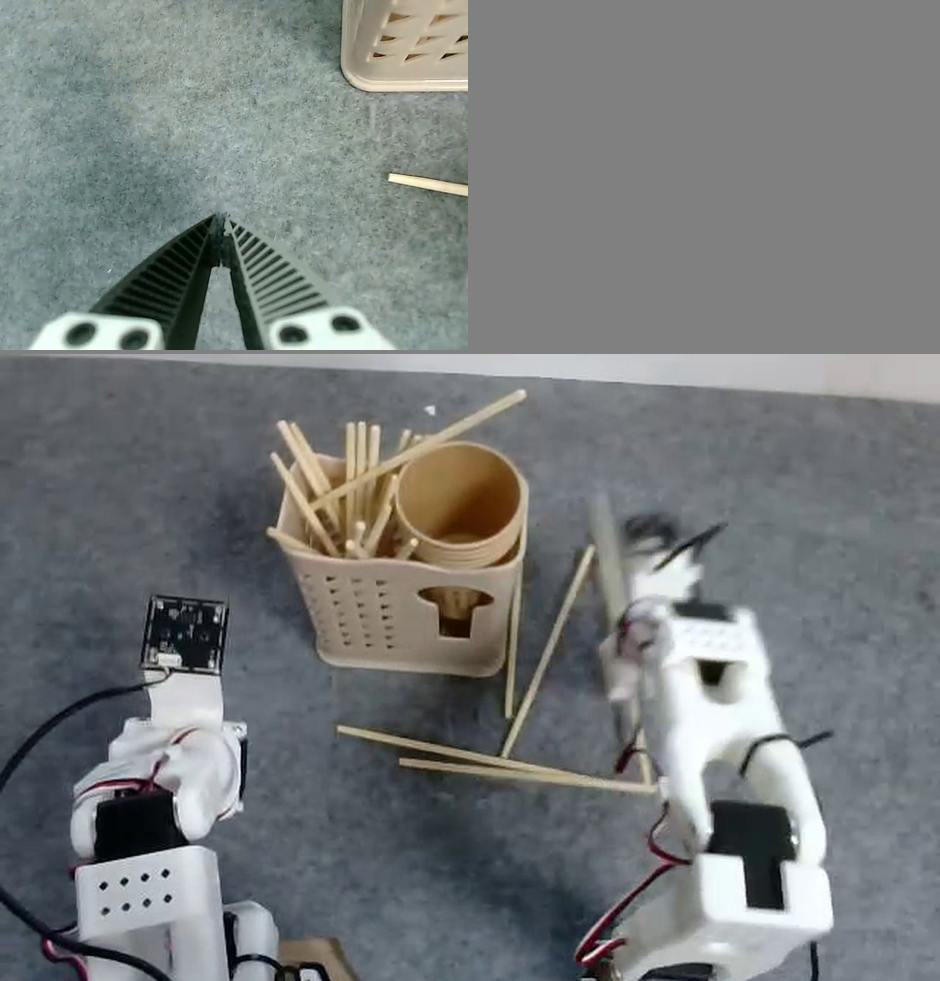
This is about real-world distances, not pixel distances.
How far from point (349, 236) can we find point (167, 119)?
12.6 centimetres

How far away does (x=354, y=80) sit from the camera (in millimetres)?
186

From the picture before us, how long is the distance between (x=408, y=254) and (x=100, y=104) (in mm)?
201

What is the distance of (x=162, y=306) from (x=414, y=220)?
0.14 m

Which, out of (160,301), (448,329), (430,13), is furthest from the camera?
(448,329)

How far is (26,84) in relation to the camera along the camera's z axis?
0.23m

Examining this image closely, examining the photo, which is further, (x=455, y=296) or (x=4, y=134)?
(x=4, y=134)

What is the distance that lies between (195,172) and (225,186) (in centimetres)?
2.1

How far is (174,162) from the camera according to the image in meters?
0.20

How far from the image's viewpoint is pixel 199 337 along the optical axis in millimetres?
178

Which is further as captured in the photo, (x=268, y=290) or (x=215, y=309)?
(x=215, y=309)

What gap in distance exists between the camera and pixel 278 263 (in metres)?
0.10

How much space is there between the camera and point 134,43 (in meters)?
0.22

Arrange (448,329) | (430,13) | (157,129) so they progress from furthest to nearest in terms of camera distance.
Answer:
(157,129), (448,329), (430,13)

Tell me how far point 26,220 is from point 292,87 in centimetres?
18.8

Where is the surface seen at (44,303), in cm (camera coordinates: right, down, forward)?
(-11.6, 7.9, 20.2)

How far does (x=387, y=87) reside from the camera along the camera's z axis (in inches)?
7.10

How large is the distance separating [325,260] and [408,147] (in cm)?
7.5

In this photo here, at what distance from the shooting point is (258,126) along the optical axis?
194 mm

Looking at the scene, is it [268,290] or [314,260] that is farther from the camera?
[314,260]

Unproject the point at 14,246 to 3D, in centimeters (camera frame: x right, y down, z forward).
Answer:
(-14.1, 4.6, 21.3)

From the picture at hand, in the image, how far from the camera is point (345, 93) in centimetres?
18.7

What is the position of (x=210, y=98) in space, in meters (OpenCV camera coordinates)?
(-0.015, -0.047, 0.202)
